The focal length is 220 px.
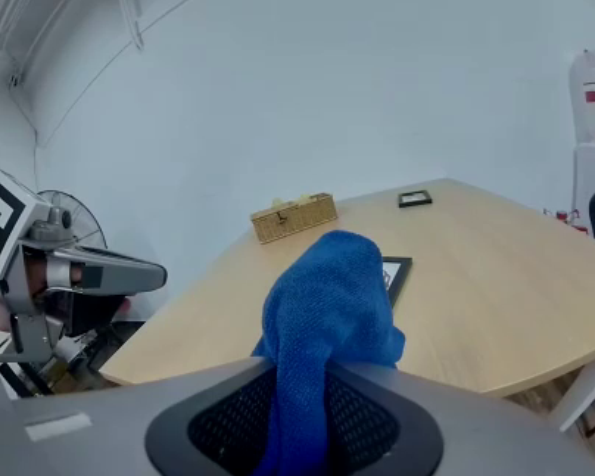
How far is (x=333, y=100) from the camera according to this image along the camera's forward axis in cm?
94.4

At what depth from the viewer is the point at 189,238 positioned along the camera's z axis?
138.9 centimetres

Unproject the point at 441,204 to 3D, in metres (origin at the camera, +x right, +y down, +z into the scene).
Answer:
(0.458, -0.113, 0.635)

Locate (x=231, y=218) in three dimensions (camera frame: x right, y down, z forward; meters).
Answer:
(-0.383, -0.114, 1.273)

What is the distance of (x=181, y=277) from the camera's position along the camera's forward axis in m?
1.542

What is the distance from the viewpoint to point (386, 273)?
0.365m

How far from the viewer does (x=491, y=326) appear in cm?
19.5

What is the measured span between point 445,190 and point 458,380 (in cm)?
79.9

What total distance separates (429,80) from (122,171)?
1.920 metres

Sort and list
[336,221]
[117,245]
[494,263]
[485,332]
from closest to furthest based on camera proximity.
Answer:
1. [485,332]
2. [494,263]
3. [336,221]
4. [117,245]

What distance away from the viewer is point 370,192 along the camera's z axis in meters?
1.064

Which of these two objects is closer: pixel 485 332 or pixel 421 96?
pixel 485 332

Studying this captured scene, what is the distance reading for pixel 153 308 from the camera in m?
1.791

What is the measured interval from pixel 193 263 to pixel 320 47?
1.470m

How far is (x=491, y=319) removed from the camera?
0.666 feet

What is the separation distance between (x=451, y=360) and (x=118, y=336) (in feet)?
9.194

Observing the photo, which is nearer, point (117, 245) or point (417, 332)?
point (417, 332)

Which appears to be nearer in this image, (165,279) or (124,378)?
(165,279)

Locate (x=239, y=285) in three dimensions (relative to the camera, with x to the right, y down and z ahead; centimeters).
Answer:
(-14.2, 11.4, 52.3)

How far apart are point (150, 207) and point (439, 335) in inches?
66.05

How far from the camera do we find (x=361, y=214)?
779 mm

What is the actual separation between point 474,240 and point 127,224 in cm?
199.8

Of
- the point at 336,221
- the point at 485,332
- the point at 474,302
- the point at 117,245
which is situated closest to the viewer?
the point at 485,332
